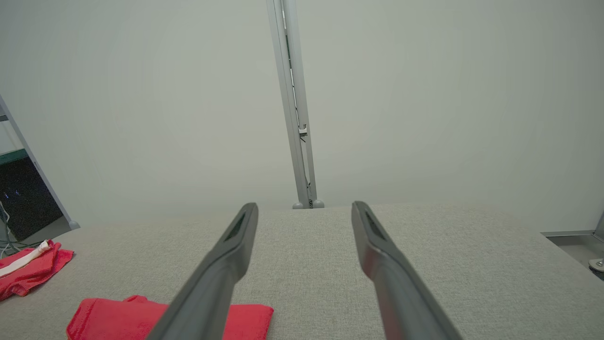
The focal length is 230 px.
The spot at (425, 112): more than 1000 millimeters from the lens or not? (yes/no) no
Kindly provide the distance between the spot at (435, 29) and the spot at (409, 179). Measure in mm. 419 millimeters
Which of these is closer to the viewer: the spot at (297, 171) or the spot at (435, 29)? the spot at (435, 29)
